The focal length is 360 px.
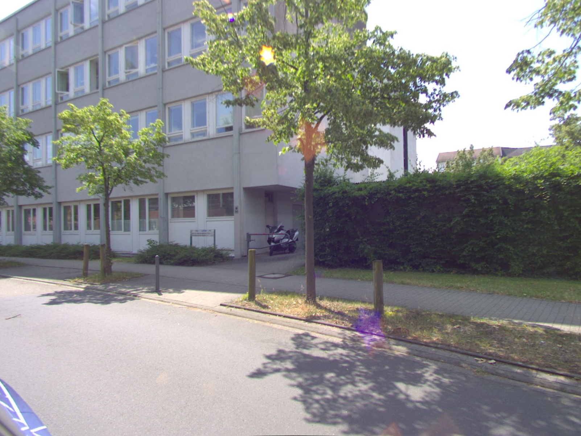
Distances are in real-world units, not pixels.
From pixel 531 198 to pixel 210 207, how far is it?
1246 centimetres

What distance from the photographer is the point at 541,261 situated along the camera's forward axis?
8.70 m

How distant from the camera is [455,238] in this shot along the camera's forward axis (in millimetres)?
10094

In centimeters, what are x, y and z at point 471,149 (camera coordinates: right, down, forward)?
(2781, -1025, 5522)

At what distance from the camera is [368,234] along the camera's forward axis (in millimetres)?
12420

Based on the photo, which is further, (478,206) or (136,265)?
(136,265)

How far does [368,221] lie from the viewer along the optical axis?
10761 mm

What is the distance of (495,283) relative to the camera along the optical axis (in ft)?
25.0

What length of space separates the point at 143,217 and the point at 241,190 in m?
6.81

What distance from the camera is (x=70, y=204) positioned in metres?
21.8

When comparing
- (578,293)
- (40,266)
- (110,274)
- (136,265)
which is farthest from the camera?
(40,266)

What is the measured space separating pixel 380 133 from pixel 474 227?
12.6ft

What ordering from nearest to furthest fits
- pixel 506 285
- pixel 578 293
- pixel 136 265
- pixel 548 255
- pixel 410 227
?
pixel 578 293 → pixel 506 285 → pixel 548 255 → pixel 410 227 → pixel 136 265

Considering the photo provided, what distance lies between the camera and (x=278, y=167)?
14604mm

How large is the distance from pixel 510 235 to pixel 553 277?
1.31 metres

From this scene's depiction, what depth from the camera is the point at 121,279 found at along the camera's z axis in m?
10.3

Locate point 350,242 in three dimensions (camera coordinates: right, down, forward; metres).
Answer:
(1.85, 0.72, 11.16)

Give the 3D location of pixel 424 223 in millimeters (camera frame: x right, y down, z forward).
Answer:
(3715, 140, 9971)

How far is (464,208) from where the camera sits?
430 inches

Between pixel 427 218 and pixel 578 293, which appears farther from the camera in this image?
pixel 427 218

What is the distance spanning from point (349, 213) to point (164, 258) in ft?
24.1

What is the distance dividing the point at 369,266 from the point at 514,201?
420cm

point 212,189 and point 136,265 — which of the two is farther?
point 212,189
